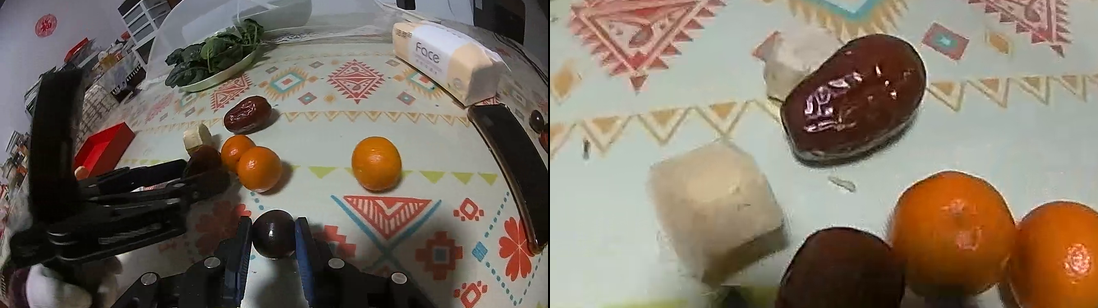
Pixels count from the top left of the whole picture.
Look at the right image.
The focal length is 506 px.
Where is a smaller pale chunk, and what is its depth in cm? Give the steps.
Position in the image: (798, 61)
Endpoints: (764, 79), (820, 28)
Size in pixels = sqrt((820 - 764)**2 + (79 - 28)**2) = 76 px
Actual size ~ 2.7 cm
Depth = focal length * actual size / size in pixels = 506 * 2.7 / 76 = 18.0 cm
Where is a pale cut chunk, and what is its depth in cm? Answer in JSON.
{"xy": [715, 209], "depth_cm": 11.2}
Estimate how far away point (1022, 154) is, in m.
0.175
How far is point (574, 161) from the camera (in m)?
0.152
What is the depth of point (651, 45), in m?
0.191
